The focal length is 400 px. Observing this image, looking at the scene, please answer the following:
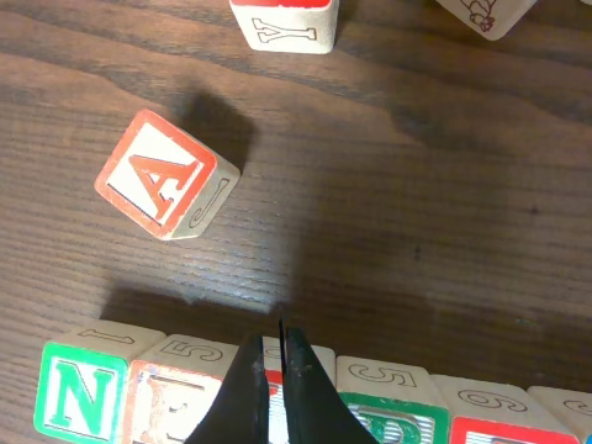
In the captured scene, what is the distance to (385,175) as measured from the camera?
140 mm

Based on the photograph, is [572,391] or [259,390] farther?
[572,391]

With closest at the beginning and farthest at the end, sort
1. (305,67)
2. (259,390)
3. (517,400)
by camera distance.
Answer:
1. (259,390)
2. (517,400)
3. (305,67)

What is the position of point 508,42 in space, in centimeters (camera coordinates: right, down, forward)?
(7.0, -5.9, 13.6)

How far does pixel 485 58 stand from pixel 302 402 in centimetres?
12.6

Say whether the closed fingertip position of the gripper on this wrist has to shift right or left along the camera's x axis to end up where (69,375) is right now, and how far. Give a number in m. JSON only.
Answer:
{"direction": "left", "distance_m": 0.062}

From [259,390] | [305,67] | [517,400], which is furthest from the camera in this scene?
[305,67]

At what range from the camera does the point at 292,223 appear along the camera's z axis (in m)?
0.142

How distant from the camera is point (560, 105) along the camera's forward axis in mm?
134

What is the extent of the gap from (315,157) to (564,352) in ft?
0.334

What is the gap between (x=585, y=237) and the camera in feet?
0.437

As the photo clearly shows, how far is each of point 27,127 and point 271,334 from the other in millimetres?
128

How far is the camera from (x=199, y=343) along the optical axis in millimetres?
138

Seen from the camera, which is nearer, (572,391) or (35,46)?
(572,391)

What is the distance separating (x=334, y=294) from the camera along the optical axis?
141mm

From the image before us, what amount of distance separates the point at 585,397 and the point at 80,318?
17.4cm

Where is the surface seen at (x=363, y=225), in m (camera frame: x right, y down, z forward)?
(0.023, 0.001, 0.140)

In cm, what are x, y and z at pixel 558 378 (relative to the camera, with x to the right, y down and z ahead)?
(8.3, 5.0, 13.4)

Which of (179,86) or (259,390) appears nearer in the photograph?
(259,390)

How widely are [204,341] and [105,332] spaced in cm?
3.4

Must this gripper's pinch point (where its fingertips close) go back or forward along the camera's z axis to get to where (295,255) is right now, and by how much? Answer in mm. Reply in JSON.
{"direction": "forward", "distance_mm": 47}

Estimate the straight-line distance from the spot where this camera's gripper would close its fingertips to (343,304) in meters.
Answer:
0.052

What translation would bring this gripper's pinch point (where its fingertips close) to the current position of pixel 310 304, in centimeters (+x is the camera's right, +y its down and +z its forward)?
(1.2, -0.6, 4.7)

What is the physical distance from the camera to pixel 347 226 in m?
0.141

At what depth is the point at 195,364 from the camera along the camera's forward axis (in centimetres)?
12.1

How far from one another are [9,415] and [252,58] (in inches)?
6.72

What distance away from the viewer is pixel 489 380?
0.135 m
